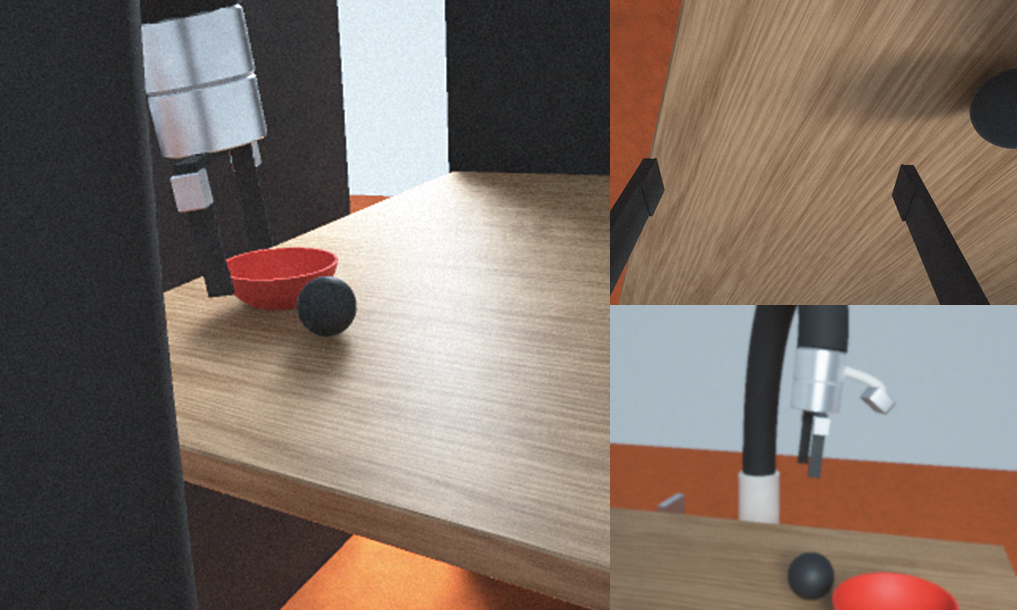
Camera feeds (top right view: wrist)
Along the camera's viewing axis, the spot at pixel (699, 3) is nineteen centimetres out.
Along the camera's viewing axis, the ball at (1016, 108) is twenty-one centimetres out.
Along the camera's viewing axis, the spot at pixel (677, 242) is thirty-four centimetres out.
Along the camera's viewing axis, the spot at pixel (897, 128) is twenty-seven centimetres out.
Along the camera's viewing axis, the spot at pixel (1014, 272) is forty-seven centimetres out.
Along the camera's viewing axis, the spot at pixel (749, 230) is thirty-four centimetres out.
